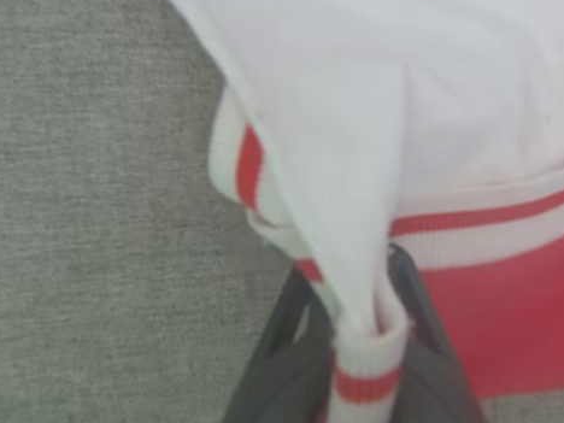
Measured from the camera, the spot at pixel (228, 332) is 14.7 cm away.
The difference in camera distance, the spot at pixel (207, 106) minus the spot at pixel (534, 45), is 2.1 cm.
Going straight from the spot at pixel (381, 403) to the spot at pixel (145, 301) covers 8.6 cm.
